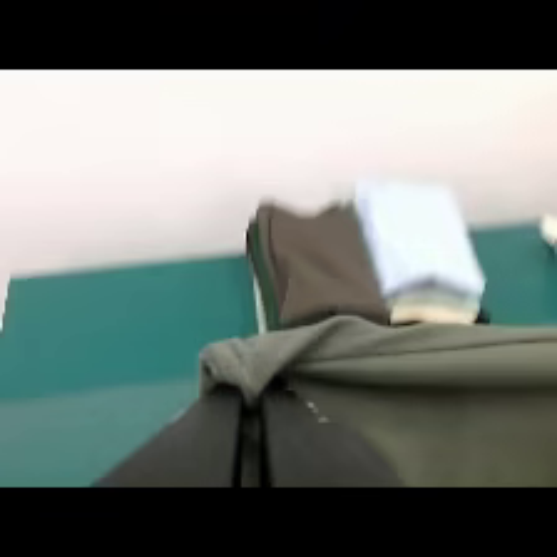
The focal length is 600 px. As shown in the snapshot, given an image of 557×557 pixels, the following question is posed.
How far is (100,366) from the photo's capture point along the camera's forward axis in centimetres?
38.1
